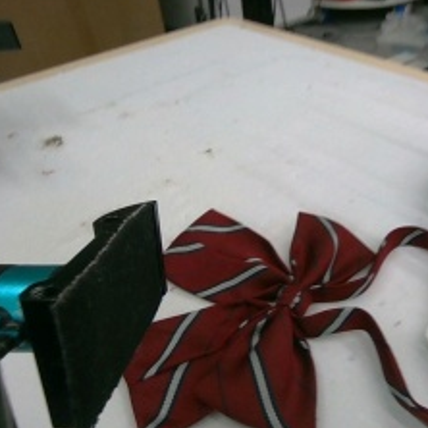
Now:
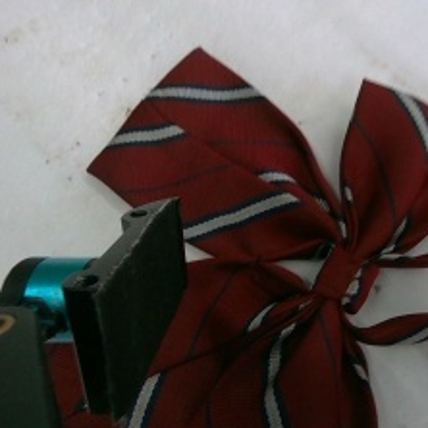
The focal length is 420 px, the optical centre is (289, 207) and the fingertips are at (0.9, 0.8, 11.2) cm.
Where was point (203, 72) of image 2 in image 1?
[215, 219]
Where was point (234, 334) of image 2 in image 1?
[232, 332]
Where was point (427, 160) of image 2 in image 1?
[333, 244]
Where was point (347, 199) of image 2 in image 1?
[293, 265]
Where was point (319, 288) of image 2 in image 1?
[279, 302]
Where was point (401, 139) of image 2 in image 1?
[321, 237]
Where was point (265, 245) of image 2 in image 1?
[249, 293]
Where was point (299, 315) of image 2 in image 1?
[268, 315]
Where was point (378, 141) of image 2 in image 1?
[308, 238]
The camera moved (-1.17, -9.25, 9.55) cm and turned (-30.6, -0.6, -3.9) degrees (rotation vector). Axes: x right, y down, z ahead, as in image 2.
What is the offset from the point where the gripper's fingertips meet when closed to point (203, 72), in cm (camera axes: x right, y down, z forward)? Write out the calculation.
In image 1: (215, 219)
Lens distortion: small
With the camera's turn undone = (215, 219) rotated by (30.6, 0.6, 3.9) degrees = (217, -31)
Shift in y = -31 - 72 = -103 px
Pixels from centre = -31 - 207 = -238 px
Depth = (focal length * move down - pixels from centre * move ahead) / shift = (420 * (-9.25) - (-238) * 9.55) / (-103) = (-3885 - (-2272.9)) / (-103) = -1612.1 / (-103) = 15.7 cm
Right of the camera = (x - centre x) * depth / focal length = (203 - 289) * 15.7 / 420 = -3.2 cm
Down from the camera = (y - centre y) * depth / focal length = (72 - 207) * 15.7 / 420 = -5.0 cm
From the fingertips = (right, down, depth) - fingertips = (-3.2, -5.0, 15.7) - (0.9, 0.8, 11.2) = (-4.1, -5.8, 4.5) cm
Between the fingers? no
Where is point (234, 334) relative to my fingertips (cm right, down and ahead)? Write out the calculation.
In image 1: (232, 332)
Lens distortion: small
With the camera's turn undone = (232, 332) rotated by (30.6, 0.6, 3.9) degrees = (237, 98)
Shift in y = 98 - 334 = -236 px
Pixels from centre = 98 - 207 = -109 px
Depth = (focal length * move down - pixels from centre * move ahead) / shift = (420 * (-9.25) - (-109) * 9.55) / (-236) = (-3885 - (-1040.95)) / (-236) = -2844.05 / (-236) = 12.1 cm
Right of the camera = (x - centre x) * depth / focal length = (234 - 289) * 12.1 / 420 = -1.6 cm
Down from the camera = (y - centre y) * depth / focal length = (334 - 207) * 12.1 / 420 = 3.7 cm
From the fingertips = (right, down, depth) - fingertips = (-1.6, 3.7, 12.1) - (0.9, 0.8, 11.2) = (-2.5, 2.9, 0.9) cm
Between the fingers? no
